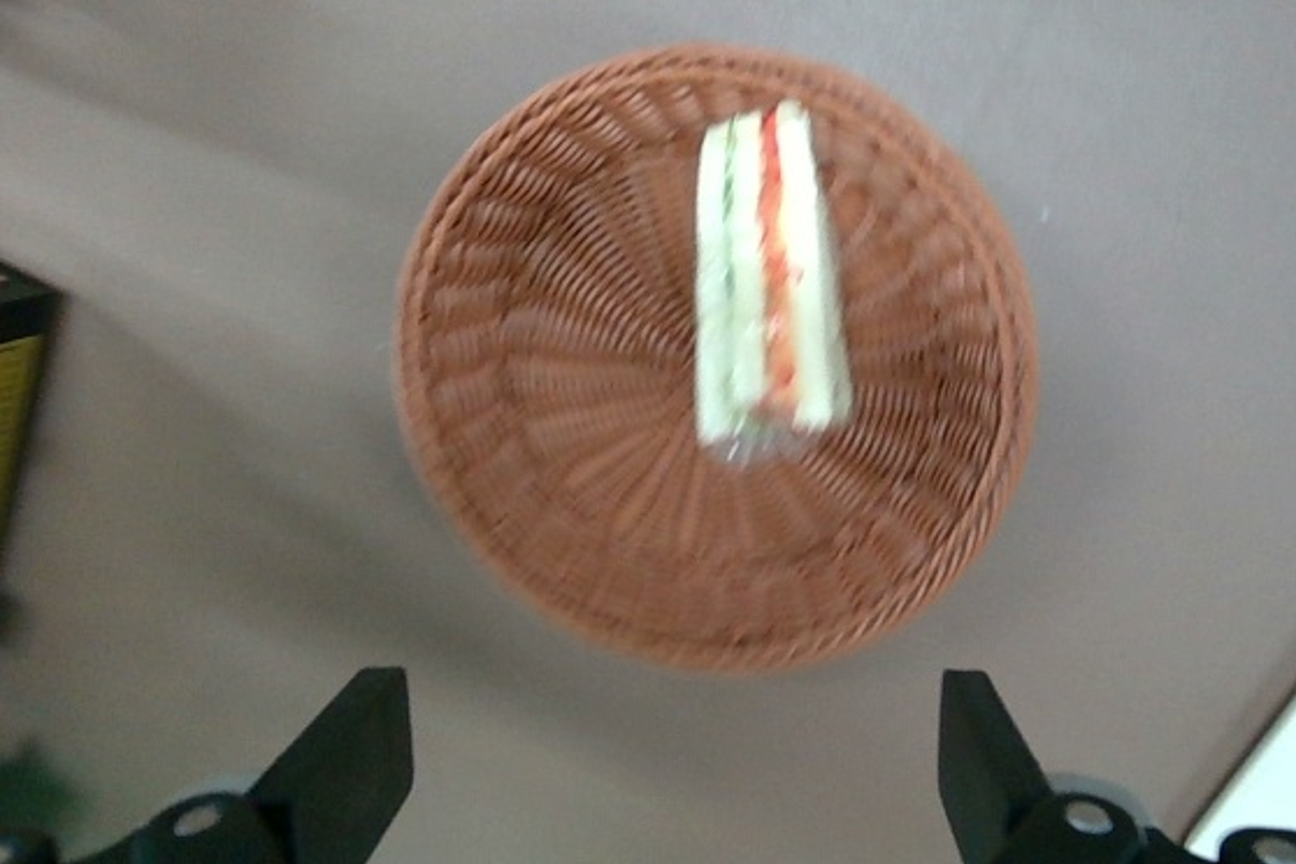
In a smallest-to-largest lineup, would putting the pale triangular sandwich at (762, 277) before the round reddish-brown wicker basket at (523, 498) be a mistake?
A. no
B. yes
A
Would placing the round reddish-brown wicker basket at (523, 498) require less free space than placing the pale triangular sandwich at (762, 277)?
A. no
B. yes
A
